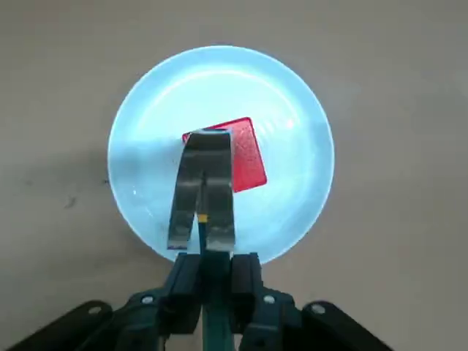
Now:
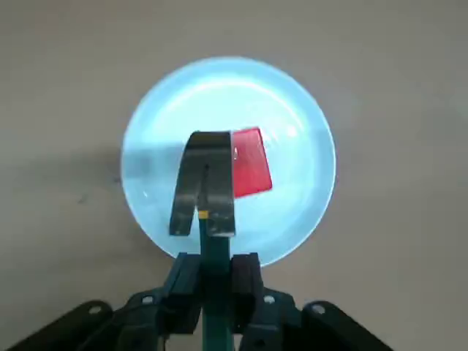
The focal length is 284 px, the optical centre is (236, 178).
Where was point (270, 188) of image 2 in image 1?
[265, 181]
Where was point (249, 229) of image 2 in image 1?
[246, 226]
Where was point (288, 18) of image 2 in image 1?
[279, 2]
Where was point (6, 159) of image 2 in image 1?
out of view
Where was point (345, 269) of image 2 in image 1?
[346, 263]
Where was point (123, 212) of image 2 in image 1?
[114, 214]
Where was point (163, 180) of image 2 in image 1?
[153, 178]
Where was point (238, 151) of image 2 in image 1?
hidden
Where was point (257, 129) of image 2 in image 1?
[248, 119]
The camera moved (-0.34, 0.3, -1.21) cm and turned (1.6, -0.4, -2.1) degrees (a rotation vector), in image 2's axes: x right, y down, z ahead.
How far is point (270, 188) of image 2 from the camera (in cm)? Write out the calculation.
Match in image 1: (265, 181)
Lens distortion: small
With the camera's turn undone = (265, 181) rotated by (-1.6, 0.4, 2.1) degrees = (267, 190)
Parallax in x = 267 - 270 = -3 px, too small to triangulate
Depth ≈ 22.3 cm
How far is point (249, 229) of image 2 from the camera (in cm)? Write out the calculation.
Match in image 1: (246, 226)
Lens distortion: small
With the camera's turn undone = (246, 226) rotated by (-1.6, 0.4, 2.1) degrees = (246, 235)
Parallax in y = 235 - 229 = 6 px, too small to triangulate
Depth ≈ 27.2 cm
